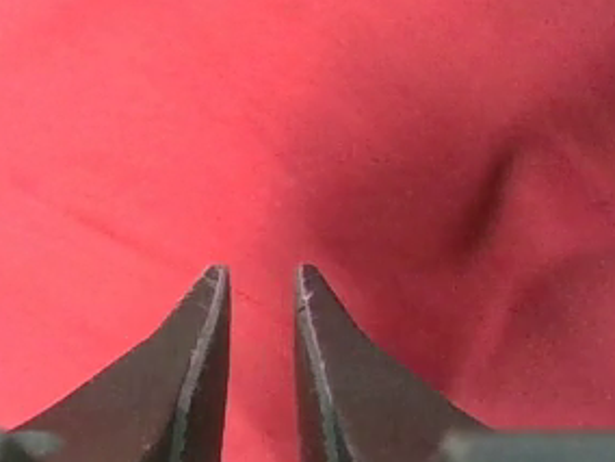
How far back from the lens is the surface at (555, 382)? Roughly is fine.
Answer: About 0.16 meters.
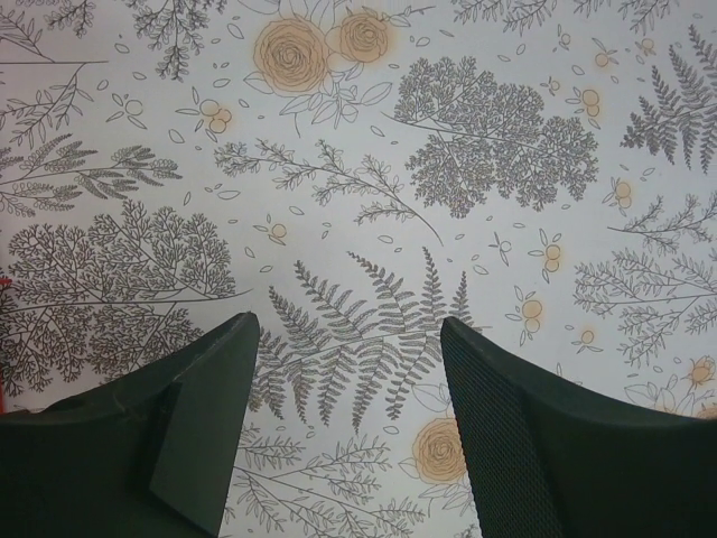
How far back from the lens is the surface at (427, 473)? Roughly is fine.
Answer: About 0.26 meters.
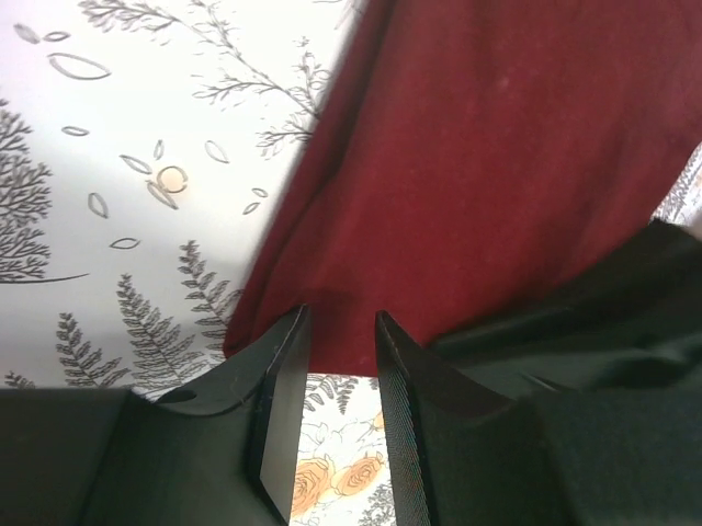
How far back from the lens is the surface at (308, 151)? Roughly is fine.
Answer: About 0.13 meters.
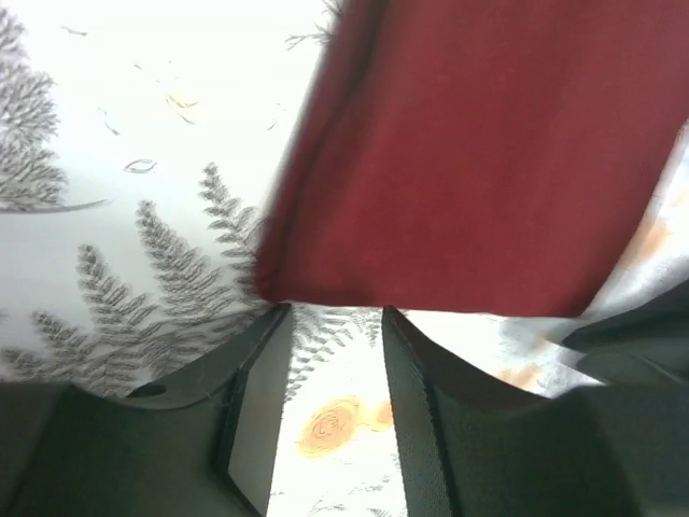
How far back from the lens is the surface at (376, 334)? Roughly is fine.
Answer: About 0.19 meters.
